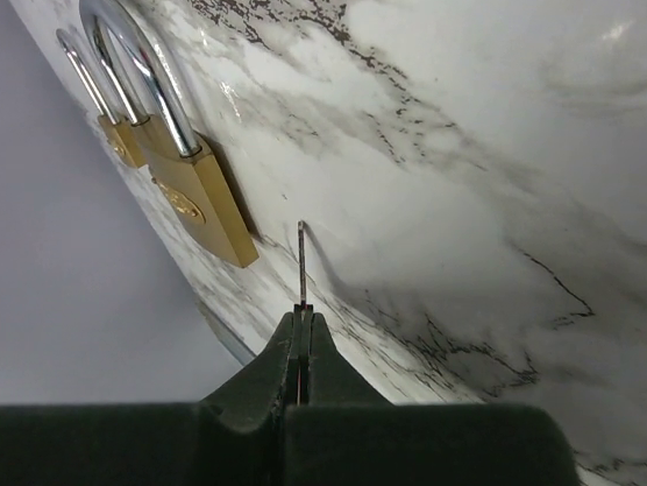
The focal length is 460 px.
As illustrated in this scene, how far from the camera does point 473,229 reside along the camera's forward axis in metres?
0.08

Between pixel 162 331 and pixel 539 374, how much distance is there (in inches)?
20.08

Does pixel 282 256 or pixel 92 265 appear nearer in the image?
pixel 282 256

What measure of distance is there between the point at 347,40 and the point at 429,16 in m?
0.02

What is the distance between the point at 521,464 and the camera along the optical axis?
0.03m

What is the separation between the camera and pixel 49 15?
0.823 feet

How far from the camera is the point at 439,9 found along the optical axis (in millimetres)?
62

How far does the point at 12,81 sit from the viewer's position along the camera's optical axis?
36.3 centimetres

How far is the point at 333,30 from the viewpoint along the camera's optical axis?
8.1cm

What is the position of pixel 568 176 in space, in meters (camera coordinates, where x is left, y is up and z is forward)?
(-0.033, 0.009, 0.061)

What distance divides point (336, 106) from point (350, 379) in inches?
2.13

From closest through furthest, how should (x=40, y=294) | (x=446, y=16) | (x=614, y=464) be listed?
(x=446, y=16) → (x=614, y=464) → (x=40, y=294)

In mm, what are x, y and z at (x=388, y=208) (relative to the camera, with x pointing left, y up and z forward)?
(-14, 8, 100)

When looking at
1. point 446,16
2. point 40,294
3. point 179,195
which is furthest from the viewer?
point 40,294

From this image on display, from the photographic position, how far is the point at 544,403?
3.81 inches

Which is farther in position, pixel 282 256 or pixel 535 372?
pixel 282 256

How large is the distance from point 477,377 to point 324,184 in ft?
0.20

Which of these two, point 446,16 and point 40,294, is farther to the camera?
point 40,294

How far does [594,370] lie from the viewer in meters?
0.08

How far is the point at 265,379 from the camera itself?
0.09 metres

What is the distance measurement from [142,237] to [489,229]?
1.486 ft

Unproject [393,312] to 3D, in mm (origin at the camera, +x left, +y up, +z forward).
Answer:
(-20, -20, 129)

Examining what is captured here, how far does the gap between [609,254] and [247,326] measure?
32.0cm
